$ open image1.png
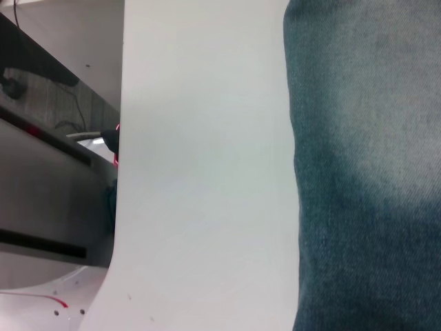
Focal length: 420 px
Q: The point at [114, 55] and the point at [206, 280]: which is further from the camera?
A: The farther one is the point at [114, 55].
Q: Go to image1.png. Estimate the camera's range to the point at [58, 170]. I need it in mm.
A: It's 565 mm away.
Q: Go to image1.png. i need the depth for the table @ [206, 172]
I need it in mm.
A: Approximately 241 mm.
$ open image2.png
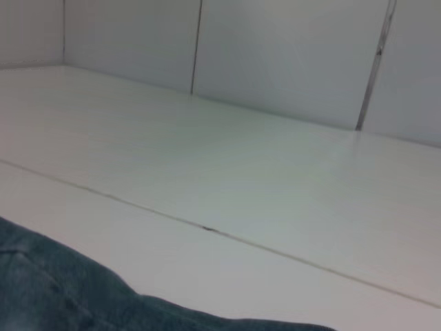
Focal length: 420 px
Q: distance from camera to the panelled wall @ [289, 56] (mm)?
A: The camera is 853 mm from the panelled wall @ [289, 56].
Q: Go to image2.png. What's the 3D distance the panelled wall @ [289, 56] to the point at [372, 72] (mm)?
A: It comes to 164 mm.
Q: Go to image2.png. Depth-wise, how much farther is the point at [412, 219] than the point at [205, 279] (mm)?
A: About 180 mm further away.
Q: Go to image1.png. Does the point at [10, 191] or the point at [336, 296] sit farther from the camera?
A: The point at [10, 191] is the farther one.
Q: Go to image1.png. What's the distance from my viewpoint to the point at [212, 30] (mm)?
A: Close to 269 mm.
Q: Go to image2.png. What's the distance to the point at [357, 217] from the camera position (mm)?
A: The camera is 465 mm from the point at [357, 217].
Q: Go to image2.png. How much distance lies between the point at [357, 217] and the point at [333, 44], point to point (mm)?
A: Roughly 464 mm.
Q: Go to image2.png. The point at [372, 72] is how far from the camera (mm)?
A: It's roughly 813 mm from the lens.
